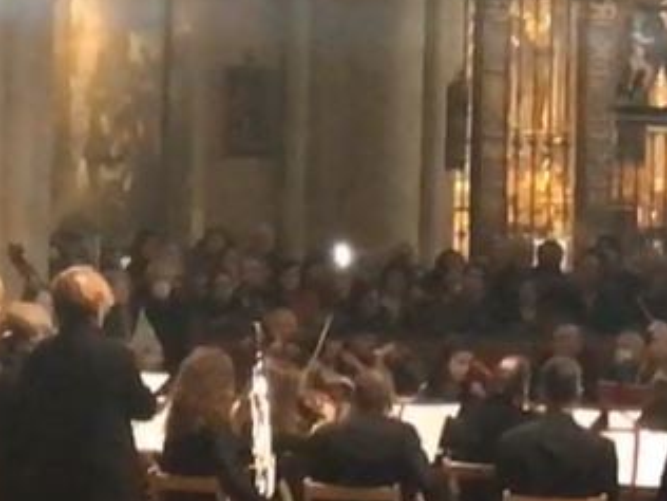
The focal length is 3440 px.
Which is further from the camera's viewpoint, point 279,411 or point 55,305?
point 279,411

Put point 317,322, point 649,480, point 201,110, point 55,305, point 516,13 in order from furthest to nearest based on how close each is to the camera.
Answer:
point 516,13 → point 201,110 → point 317,322 → point 649,480 → point 55,305

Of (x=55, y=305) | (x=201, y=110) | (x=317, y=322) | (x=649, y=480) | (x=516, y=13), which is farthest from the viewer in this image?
(x=516, y=13)

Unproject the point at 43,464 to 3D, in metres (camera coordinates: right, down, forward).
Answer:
(-1.06, 0.78, 12.49)

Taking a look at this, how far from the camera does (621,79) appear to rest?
34.1 meters

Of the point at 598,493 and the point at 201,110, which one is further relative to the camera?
the point at 201,110

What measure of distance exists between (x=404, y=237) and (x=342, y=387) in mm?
11780

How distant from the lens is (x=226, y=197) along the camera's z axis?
28064 millimetres

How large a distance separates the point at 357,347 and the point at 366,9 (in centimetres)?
962

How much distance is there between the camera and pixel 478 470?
51.0ft

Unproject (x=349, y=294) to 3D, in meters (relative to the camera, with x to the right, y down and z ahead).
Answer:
(0.11, 0.30, 23.13)

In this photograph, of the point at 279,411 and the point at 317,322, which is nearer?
the point at 279,411

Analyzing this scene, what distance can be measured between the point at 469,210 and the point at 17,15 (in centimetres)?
1224

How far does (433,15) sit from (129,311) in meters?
5.86

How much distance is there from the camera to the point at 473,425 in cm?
1595

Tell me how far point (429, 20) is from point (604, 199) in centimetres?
618

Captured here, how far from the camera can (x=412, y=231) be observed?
2802 centimetres

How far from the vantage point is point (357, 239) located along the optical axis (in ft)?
90.6

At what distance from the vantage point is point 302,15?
27478mm

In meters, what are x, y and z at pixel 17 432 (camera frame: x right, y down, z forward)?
(-1.18, 0.68, 12.79)

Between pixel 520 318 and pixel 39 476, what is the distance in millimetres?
11485

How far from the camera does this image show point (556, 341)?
58.5 feet

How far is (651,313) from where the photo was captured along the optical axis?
2341cm
